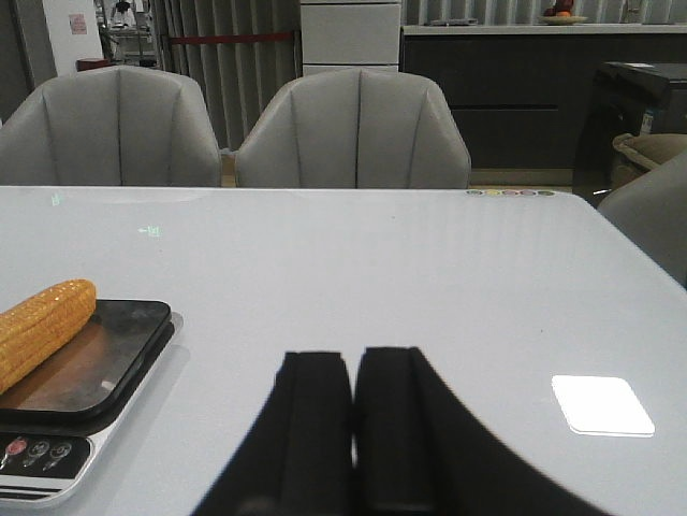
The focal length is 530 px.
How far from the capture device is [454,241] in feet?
2.212

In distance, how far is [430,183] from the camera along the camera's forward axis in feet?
3.456

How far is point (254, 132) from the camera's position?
109.4 cm

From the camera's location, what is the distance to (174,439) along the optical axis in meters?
0.362

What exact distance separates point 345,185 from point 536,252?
23.11 inches

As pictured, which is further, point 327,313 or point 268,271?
point 268,271

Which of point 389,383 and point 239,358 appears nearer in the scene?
point 389,383

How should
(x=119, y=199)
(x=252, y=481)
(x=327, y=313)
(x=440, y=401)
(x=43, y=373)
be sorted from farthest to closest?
(x=119, y=199), (x=327, y=313), (x=43, y=373), (x=440, y=401), (x=252, y=481)

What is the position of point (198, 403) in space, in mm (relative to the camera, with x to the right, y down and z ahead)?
(-106, 117, 394)

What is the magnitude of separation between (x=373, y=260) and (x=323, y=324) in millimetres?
149

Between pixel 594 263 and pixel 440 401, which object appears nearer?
pixel 440 401

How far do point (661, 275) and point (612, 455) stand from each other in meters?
0.307

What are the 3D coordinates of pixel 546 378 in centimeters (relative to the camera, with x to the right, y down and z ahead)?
(16.4, 10.6, 42.2)

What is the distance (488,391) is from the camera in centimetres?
40.7

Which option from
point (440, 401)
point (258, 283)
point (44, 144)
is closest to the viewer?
point (440, 401)

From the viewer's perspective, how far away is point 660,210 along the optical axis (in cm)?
71.9

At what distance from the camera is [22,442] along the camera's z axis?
1.078 feet

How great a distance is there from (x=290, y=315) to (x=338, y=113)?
724 millimetres

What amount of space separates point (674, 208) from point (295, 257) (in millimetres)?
513

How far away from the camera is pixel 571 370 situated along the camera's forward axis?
43.1 cm

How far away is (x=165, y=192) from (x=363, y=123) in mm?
465

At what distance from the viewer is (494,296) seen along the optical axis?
542mm

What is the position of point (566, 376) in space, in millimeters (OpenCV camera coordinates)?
(179, 104, 423)
